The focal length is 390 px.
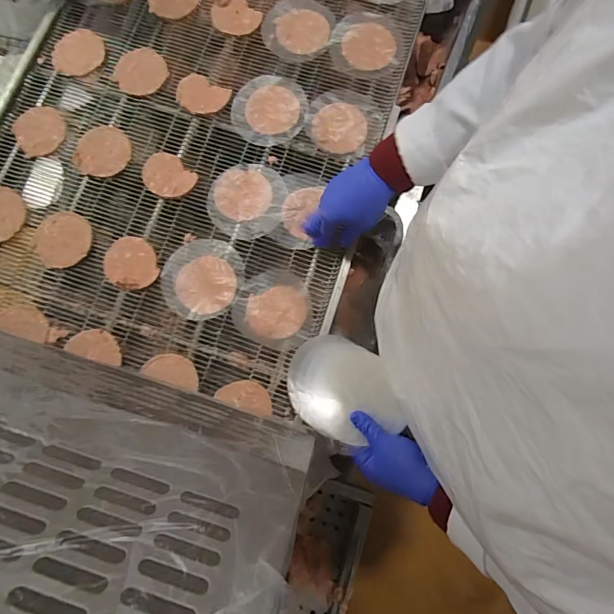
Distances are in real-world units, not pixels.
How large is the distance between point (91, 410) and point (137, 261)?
0.903 feet

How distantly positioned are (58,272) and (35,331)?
3.60 inches

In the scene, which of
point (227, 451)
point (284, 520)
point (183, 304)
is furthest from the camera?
point (183, 304)

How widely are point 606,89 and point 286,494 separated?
1.143 feet

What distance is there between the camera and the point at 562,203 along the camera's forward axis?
132 millimetres

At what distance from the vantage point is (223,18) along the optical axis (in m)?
0.633

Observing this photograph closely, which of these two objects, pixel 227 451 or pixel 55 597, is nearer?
pixel 55 597

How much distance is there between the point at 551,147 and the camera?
15.2 centimetres

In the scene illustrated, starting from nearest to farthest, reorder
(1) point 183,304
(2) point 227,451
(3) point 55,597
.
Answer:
(3) point 55,597 → (2) point 227,451 → (1) point 183,304

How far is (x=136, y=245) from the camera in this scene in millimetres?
606

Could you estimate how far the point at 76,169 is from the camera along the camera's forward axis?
0.628m

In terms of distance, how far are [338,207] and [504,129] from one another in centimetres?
31.0

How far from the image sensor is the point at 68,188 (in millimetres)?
625

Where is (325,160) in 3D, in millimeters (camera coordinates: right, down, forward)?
(31, -236, 598)

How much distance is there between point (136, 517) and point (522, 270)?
0.318 meters

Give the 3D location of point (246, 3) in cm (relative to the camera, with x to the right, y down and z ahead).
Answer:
(-10.1, -52.4, 63.3)

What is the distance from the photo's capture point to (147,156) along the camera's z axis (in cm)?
62.4

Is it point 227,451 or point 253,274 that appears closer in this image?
point 227,451

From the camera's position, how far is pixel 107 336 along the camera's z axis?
0.598 metres

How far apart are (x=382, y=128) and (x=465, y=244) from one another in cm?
49.8

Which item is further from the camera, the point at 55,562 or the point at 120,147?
the point at 120,147

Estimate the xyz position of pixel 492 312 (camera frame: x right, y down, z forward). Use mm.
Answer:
(72, 1, 148)

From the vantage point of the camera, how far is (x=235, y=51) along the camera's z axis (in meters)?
0.625
